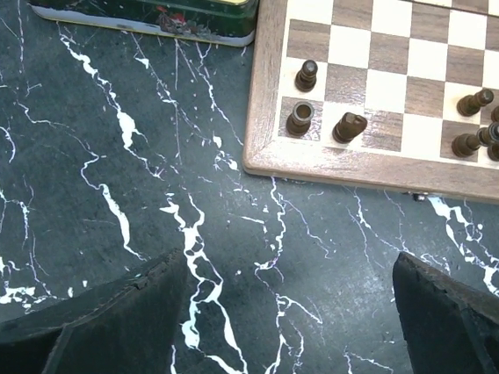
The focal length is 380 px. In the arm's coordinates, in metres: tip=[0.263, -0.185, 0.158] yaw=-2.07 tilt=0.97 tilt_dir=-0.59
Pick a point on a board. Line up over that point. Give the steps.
Board: at (406, 54)
Where the gripper would land: (267, 253)
Gap right in the picture: about 0.102 m
Gap up in the picture: about 0.150 m
Picture right, in the arm's axes = (cos(yaw), sin(yaw)) = (cos(-2.07), sin(-2.07)) = (-0.479, -0.878)
Picture up, in the arm's axes = (-sin(yaw), cos(yaw)) = (0.878, -0.479)
Move = gap right * picture right + gap up * picture up = 0.102 * (-0.479, -0.878) + 0.150 * (0.878, -0.479) = (0.083, -0.161) m
Goal = tip + move = (0.263, -0.185) + (0.083, -0.161) = (0.346, -0.346) m
Distance to move = sqrt(0.083^2 + (-0.161)^2) = 0.181 m
Lined up before the move (within 0.02 m)? 0.181 >= 0.02, so no
